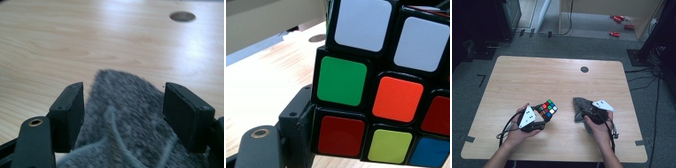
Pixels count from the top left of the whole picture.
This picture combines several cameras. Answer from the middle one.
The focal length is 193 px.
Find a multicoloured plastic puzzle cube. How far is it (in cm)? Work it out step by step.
Pixel: (400, 83)
Opposite edges: (384, 162), (424, 9)
Apparent span = √((424 - 384)² + (162 - 9)²) = 158 px
Actual span ≈ 6.4 cm
Distance from the camera = focal length × actual span / apparent span = 193 × 6.4 / 158 = 7.8 cm
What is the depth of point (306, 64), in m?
0.36
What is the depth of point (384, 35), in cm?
6.7
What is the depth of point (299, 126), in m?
0.07
